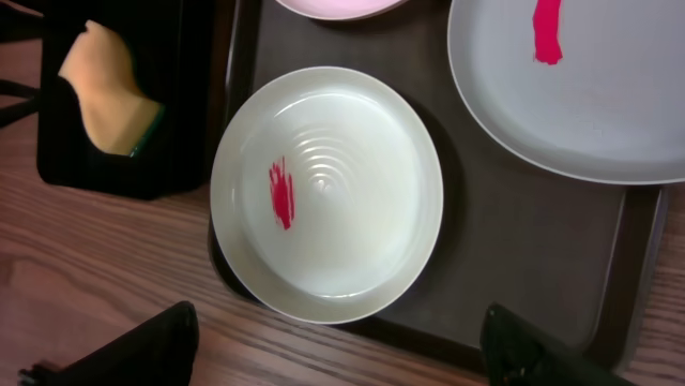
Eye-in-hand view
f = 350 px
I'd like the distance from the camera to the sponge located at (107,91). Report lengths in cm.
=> 32
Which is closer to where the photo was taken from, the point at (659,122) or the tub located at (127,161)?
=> point at (659,122)
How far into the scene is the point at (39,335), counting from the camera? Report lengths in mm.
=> 423
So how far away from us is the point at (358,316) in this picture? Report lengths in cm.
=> 25
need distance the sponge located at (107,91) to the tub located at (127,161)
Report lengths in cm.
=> 7
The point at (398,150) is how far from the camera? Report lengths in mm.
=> 248
